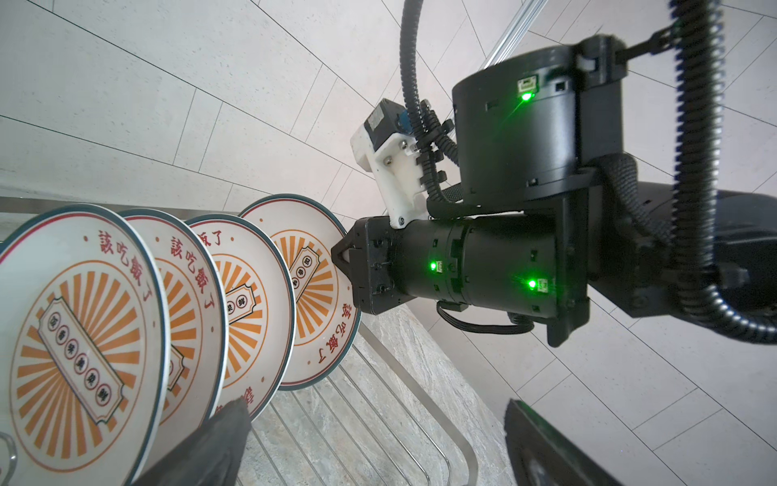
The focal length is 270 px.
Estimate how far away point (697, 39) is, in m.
0.089
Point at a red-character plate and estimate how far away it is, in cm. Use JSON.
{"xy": [247, 257], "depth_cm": 24.5}
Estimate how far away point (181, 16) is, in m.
0.346
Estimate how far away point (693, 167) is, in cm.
9.7
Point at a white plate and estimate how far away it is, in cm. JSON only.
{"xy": [300, 225], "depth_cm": 30.1}
